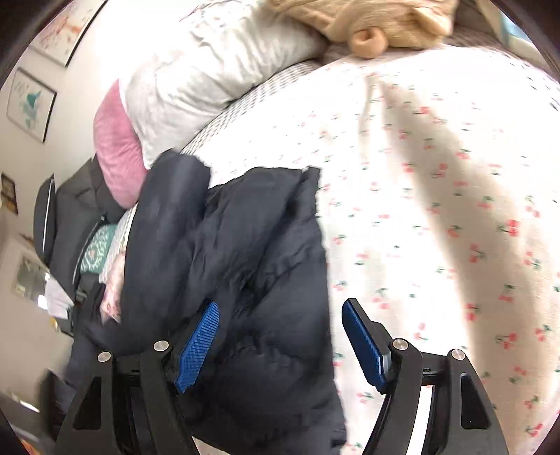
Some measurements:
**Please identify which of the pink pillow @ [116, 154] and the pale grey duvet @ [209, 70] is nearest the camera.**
pale grey duvet

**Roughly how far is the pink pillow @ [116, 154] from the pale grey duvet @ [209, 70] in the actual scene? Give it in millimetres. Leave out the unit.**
569

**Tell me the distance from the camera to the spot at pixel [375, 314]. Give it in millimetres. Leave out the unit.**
133

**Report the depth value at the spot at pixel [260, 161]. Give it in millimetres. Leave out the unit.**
300

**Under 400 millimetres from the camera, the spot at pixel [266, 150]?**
yes

